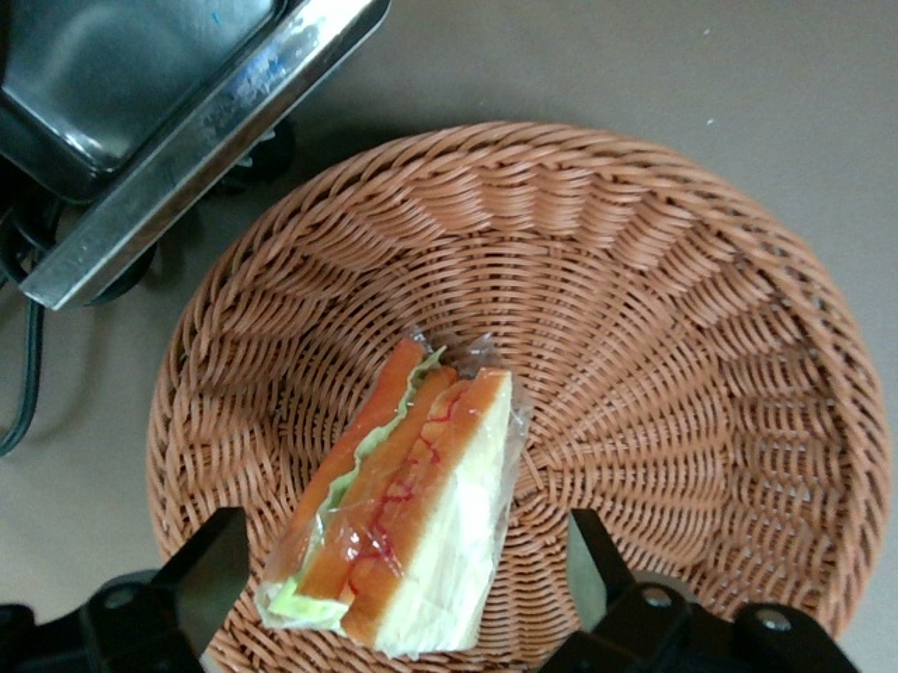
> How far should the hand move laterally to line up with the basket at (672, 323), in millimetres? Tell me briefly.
About 109 mm to the right.
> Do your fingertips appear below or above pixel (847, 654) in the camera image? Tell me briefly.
The fingertips appear above pixel (847, 654) in the camera image.
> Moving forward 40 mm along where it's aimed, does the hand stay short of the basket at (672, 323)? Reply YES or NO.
YES
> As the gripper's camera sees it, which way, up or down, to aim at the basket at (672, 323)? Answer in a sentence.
It has to go up to point at the basket at (672, 323).
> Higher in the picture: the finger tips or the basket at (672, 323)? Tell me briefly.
In the picture, the basket at (672, 323) appears higher than the finger tips.
